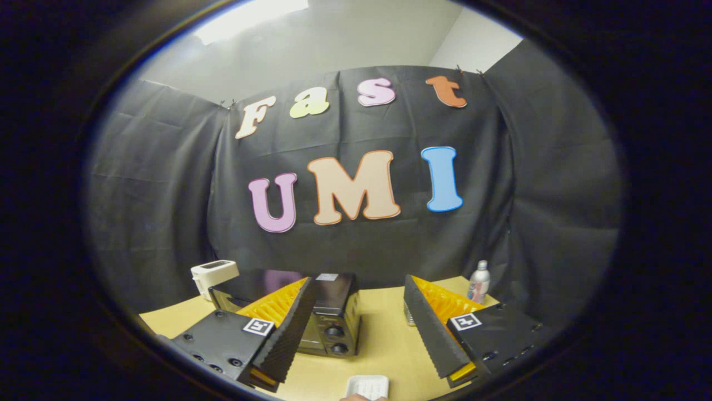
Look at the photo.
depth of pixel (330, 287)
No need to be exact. 37 centimeters
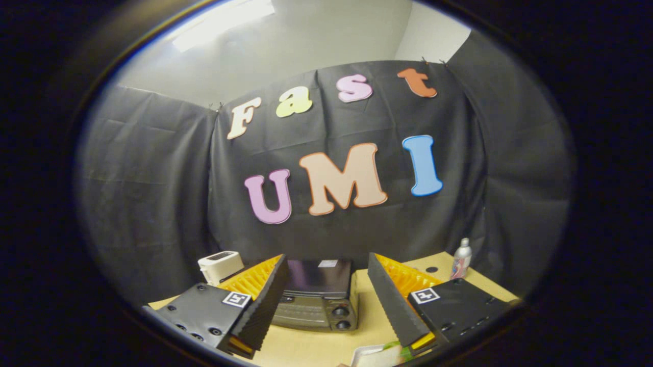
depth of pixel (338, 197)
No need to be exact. 75 centimeters
